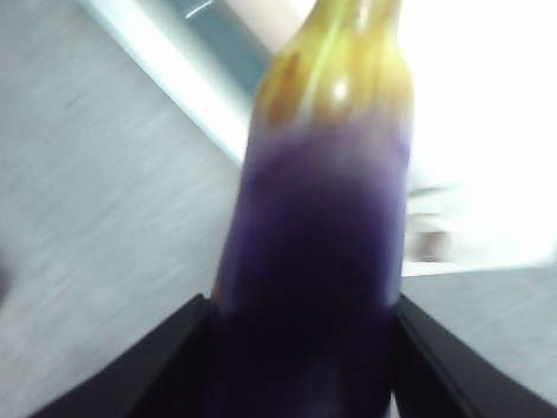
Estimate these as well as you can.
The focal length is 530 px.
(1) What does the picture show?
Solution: A close-up of a purple eggplant between dark gripper fingers, over a blurry grey and white background.
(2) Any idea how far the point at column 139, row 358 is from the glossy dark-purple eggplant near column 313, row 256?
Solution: 34 mm
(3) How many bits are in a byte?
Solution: Eight
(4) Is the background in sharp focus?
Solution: No, it's blurry
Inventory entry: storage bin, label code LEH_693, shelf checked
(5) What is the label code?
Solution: LEH_693
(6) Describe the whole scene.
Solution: A dark purple eggplant with a yellowish-green top fills the middle of the view, close to the camera, with dark gripper fingers on either side of it at the bottom. Behind it is a blurry grey surface, with white and pale teal shapes toward the top and right. A small brownish blurred spot shows against the white area on the right.
